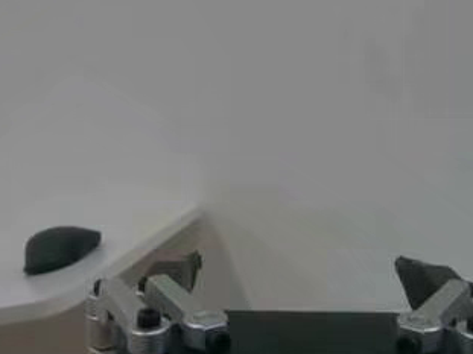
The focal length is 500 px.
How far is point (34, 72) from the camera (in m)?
0.764
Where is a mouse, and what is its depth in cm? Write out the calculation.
Location: (63, 245)
Edge pixels: (25, 258), (100, 233)
Span in the image = √((100 - 25)² + (258 - 233)²) = 79 px
Physical span ≈ 8.6 cm
Depth = focal length × physical span / span in the image = 500 × 8.6 / 79 = 54.4 cm
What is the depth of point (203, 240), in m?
0.764
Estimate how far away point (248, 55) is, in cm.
70.2
